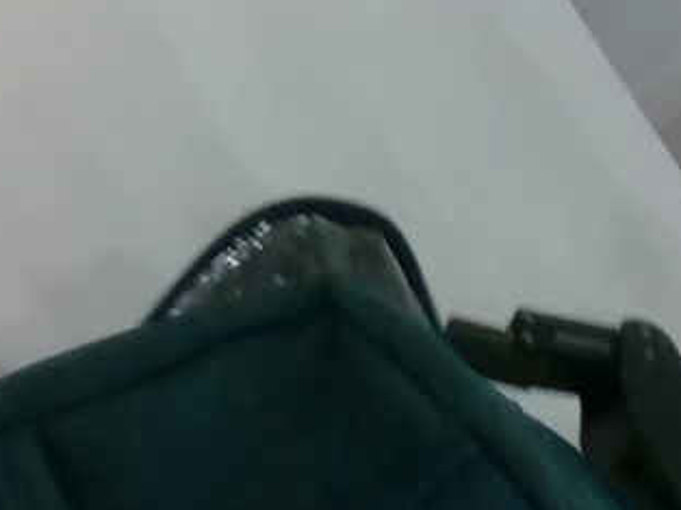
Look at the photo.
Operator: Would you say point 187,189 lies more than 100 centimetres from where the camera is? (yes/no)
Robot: No
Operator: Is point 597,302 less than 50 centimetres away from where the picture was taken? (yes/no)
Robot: No
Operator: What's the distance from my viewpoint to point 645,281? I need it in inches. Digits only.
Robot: 28.7
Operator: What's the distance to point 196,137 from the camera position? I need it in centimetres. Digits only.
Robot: 51.9
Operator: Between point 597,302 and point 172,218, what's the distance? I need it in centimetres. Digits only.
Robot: 27.7
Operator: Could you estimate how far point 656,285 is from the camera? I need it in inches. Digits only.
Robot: 29.0
